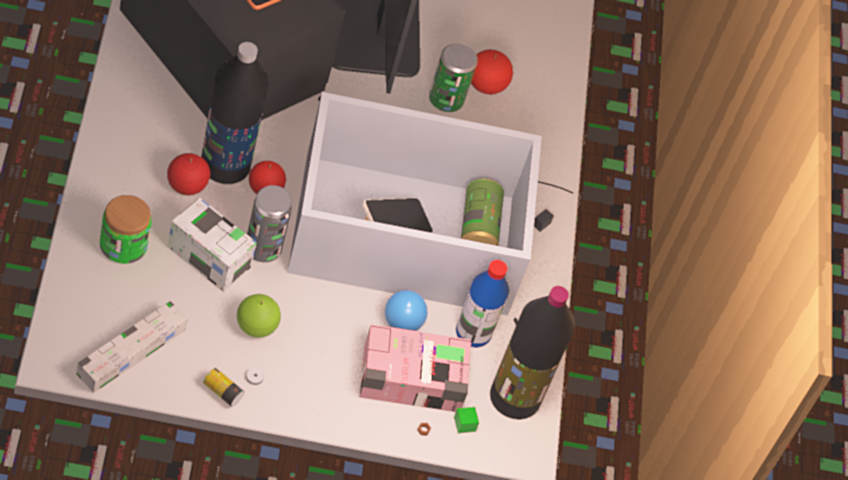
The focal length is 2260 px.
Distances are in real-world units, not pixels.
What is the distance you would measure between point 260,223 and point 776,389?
87.7 centimetres

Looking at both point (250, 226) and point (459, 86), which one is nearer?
point (250, 226)

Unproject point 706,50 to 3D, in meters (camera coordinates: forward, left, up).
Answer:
(4.576, -0.571, 0.383)

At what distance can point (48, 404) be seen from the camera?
4266 mm

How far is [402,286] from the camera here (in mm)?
3794

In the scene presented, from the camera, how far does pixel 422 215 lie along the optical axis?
12.767ft

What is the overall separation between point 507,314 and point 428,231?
201mm

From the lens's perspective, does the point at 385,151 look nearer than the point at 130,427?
Yes

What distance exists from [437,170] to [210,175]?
393 millimetres

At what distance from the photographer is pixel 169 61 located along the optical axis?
13.042 feet

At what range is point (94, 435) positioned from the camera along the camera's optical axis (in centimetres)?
424.7

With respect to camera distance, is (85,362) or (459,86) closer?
(85,362)

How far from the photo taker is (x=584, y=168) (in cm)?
483.8

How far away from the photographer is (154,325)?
3644 mm

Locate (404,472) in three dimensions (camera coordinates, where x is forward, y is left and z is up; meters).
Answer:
(4.327, 0.037, -0.444)

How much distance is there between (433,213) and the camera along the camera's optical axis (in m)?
3.921

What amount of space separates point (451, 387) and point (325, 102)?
535 millimetres
